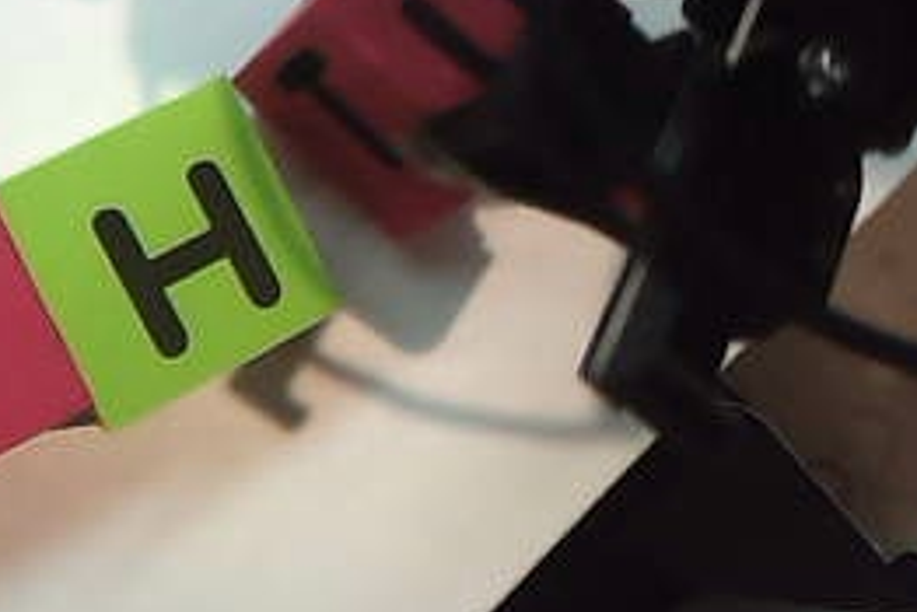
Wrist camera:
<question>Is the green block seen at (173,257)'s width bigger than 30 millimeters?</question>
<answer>yes</answer>
